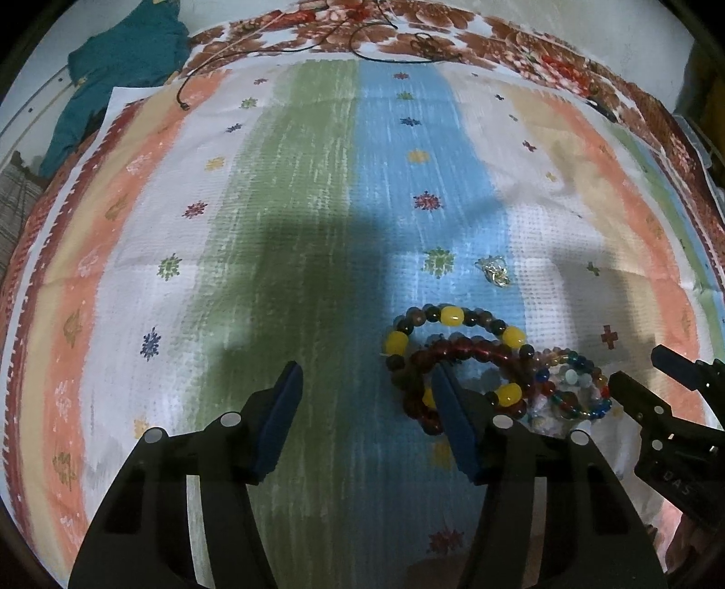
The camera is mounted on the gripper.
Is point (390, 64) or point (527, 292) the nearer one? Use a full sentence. Looking at point (390, 64) and point (527, 292), what sits nearer the lens is point (527, 292).
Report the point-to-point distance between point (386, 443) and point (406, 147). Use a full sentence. distance from point (386, 443) to point (406, 147) is roughly 0.234 m
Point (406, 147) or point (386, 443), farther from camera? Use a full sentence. Comparing how far point (406, 147) and point (386, 443) are from the camera, the farther is point (406, 147).
